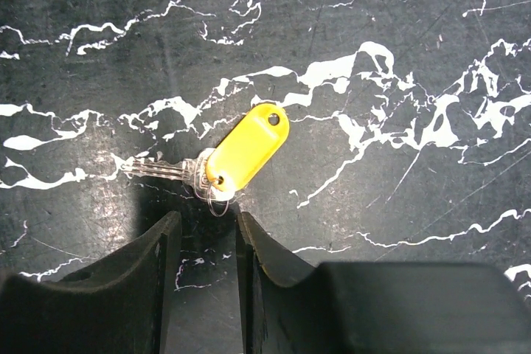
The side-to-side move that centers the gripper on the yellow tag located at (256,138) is 0.9 in to the right.
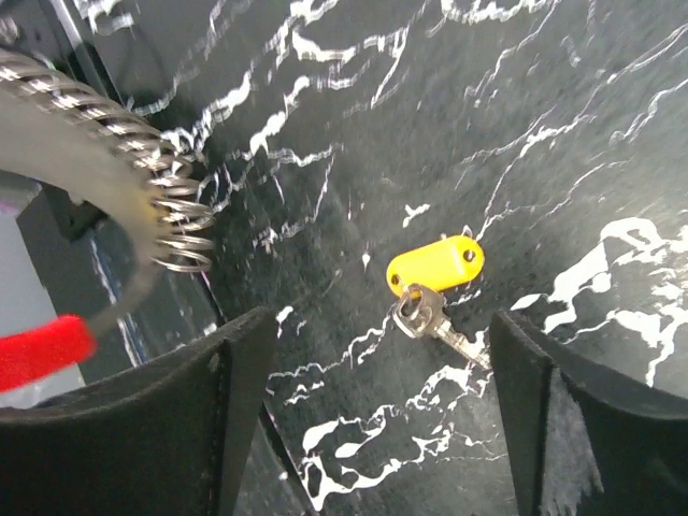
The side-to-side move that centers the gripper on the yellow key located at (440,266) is 1.0 in to the right.
